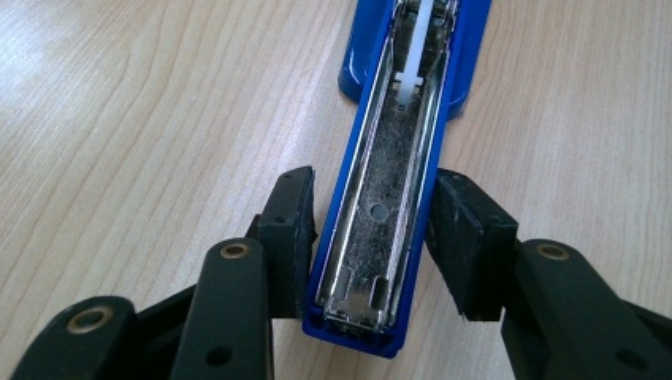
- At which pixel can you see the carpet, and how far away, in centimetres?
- carpet not visible
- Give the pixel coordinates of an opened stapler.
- (389, 197)
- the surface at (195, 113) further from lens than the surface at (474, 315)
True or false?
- true
